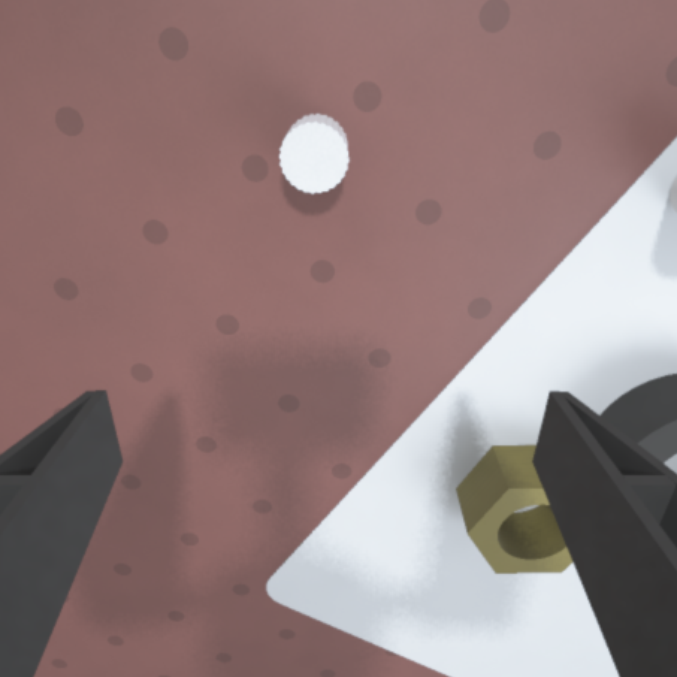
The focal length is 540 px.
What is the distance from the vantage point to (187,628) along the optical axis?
23.6cm

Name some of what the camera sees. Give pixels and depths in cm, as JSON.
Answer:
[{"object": "nut", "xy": [523, 531], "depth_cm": 19.3}, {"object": "cap", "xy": [314, 154], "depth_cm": 12.5}]

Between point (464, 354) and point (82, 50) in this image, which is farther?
point (464, 354)

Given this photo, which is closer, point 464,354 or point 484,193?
point 484,193

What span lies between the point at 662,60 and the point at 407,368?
103mm

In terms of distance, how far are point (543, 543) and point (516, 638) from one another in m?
0.078

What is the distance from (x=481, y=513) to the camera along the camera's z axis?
0.573 ft

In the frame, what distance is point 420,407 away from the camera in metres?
0.179

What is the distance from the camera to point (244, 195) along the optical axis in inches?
5.71

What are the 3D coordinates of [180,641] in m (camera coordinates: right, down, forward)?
(-0.069, 0.132, 0.240)

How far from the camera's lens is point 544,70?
0.427 ft

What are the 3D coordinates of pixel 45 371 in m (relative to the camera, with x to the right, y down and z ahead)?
(-0.093, 0.010, 0.173)

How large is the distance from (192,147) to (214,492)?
0.120 meters

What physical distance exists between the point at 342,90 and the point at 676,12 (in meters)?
0.078

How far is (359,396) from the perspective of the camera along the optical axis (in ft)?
0.580

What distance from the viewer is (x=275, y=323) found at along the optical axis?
0.164 m

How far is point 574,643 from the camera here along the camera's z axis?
23.8cm
